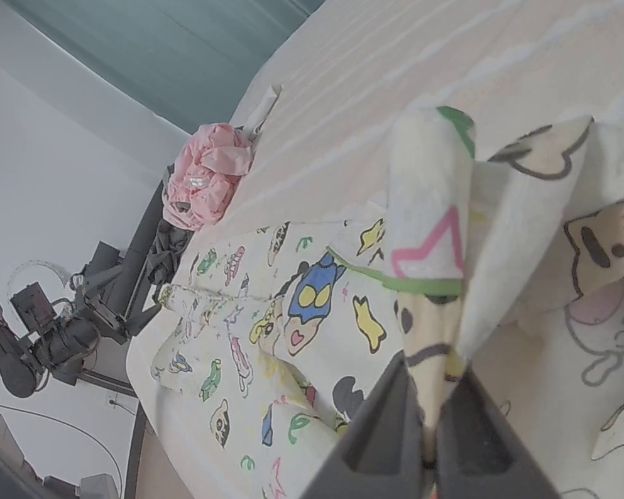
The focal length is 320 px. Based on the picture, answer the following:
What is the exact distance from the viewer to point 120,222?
8.428 ft

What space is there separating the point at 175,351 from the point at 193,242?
39.3 cm

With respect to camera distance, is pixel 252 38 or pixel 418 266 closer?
pixel 418 266

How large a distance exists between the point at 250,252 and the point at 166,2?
1997 mm

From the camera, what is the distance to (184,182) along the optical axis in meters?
0.677

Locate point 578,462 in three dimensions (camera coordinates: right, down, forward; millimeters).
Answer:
(78, 76, 76)

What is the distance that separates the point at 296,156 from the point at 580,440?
395mm

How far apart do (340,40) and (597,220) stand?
60.6 cm

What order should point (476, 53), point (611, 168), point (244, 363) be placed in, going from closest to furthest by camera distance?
point (611, 168) < point (476, 53) < point (244, 363)

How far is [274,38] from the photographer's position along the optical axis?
5.326ft

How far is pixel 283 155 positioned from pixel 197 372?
0.298 metres

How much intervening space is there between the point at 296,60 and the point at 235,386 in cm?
81.5

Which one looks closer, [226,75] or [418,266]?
[418,266]

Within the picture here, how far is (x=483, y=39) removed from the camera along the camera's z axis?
0.601ft

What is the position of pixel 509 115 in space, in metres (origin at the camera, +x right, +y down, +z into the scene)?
(0.105, -0.071, 0.144)

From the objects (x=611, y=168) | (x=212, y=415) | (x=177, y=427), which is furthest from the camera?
(x=177, y=427)

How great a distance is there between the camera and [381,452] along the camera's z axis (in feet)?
0.200

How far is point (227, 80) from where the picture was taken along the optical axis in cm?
204.3

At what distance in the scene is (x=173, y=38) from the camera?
1812mm

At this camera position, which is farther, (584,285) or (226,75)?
(226,75)

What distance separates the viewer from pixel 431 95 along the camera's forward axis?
21.4 centimetres

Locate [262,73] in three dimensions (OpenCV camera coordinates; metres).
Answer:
(-0.267, -0.785, 1.403)

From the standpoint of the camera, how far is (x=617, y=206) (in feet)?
0.209
